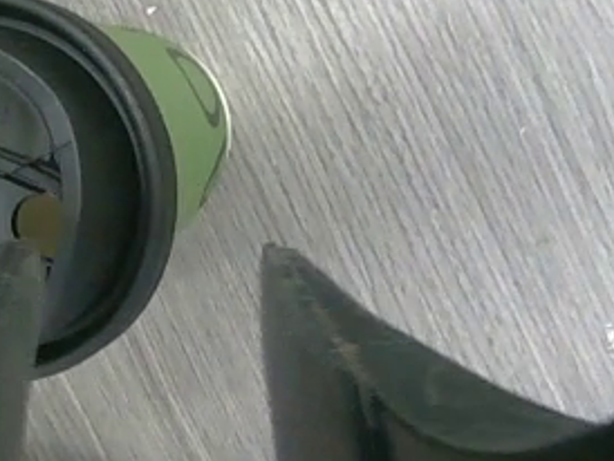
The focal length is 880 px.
Give the depth of the surface at column 193, row 439 relative to the camera.
0.313 metres.
What's the distance from my viewpoint to the surface at column 335, row 316?
0.111 metres.
distance camera the surface at column 247, row 424
0.307 metres.
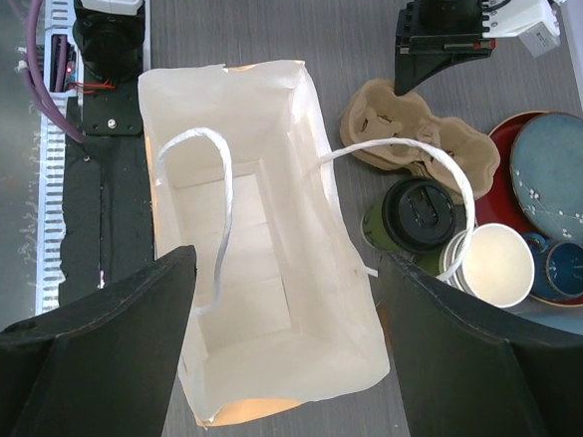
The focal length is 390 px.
Give the depth of the surface at column 433, row 204 relative to the camera.
0.432 metres.
What's the distance from my viewpoint to the surface at column 483, row 54?
0.399 metres.
distance camera the surface at column 101, row 386
0.078 metres.
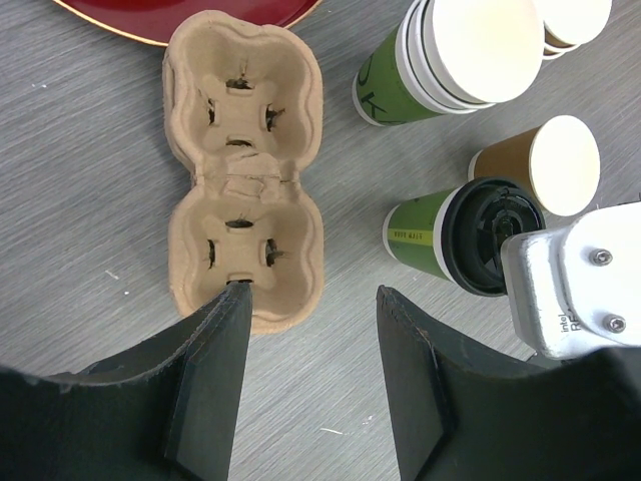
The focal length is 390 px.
Give the depth of the surface at column 11, row 169 relative to the camera.
0.277 metres.
What's the distance from my viewpoint to the surface at column 409, row 272?
0.399 metres.
distance camera the surface at column 235, row 288
0.137 metres.
